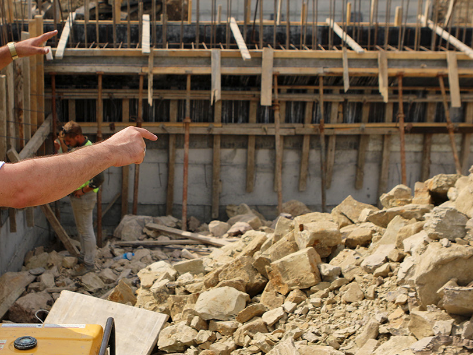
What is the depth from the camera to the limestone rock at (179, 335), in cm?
565.6
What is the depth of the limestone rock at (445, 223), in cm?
563.7
